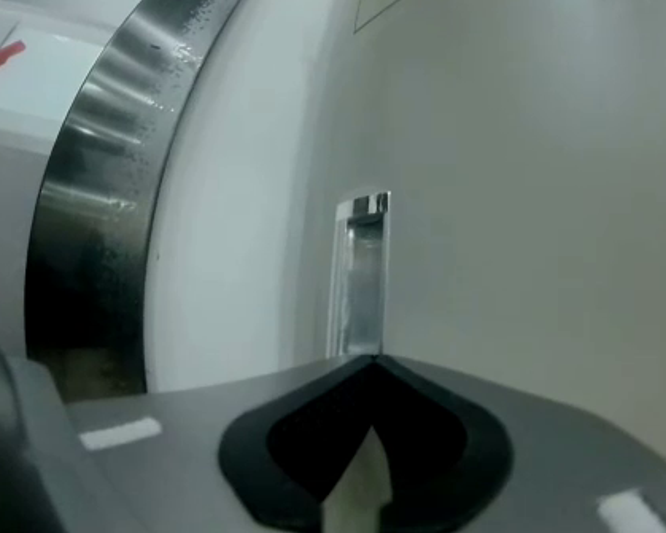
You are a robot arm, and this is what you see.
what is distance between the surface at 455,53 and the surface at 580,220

12.0 centimetres

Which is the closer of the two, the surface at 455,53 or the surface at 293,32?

The surface at 455,53

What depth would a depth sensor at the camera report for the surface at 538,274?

7.3 centimetres

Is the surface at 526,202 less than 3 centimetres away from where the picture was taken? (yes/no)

No

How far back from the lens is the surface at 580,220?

5.5 centimetres

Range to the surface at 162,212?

13.7 centimetres

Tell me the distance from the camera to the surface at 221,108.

15.5 centimetres

